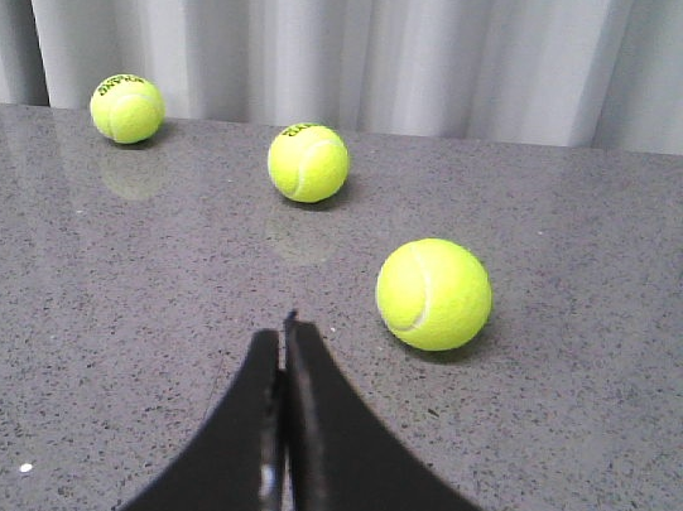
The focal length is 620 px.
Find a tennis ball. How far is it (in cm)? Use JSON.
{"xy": [434, 292], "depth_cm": 35.2}
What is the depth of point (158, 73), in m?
0.674
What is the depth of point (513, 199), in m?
0.539
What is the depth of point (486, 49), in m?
0.637
